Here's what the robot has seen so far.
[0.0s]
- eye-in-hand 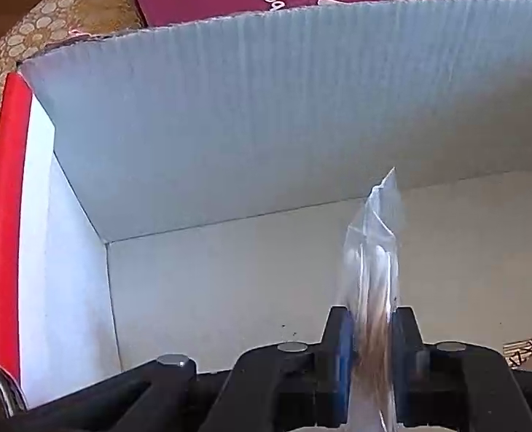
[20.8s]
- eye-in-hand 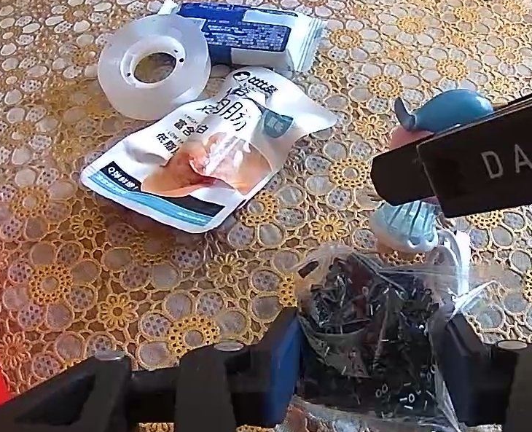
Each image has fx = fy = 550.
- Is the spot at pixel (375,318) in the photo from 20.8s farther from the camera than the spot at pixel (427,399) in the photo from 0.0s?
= yes
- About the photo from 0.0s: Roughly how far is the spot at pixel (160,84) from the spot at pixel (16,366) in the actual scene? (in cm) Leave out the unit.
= 10.0
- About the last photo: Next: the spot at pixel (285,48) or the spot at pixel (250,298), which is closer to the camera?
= spot at pixel (250,298)
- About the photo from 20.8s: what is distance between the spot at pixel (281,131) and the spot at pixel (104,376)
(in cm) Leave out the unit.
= 17.5
